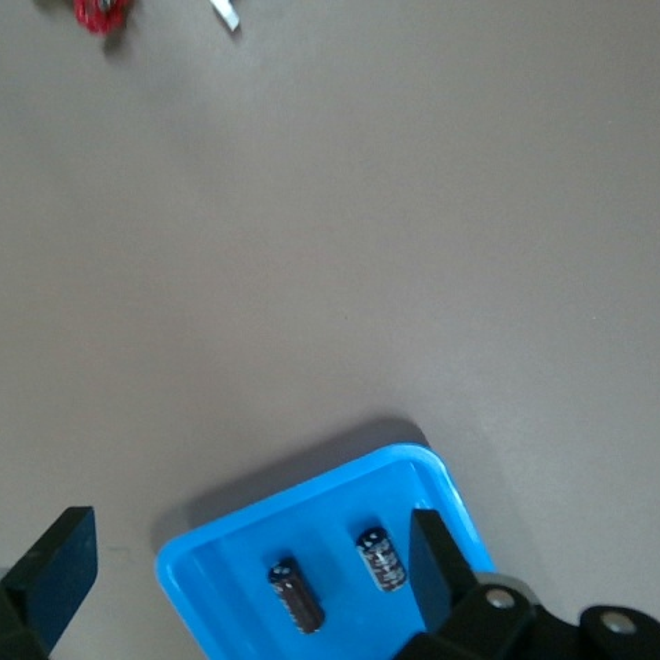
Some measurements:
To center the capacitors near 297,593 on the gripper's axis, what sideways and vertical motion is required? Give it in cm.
right: 2.0cm, then down: 18.5cm
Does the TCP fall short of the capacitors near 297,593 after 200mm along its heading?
yes
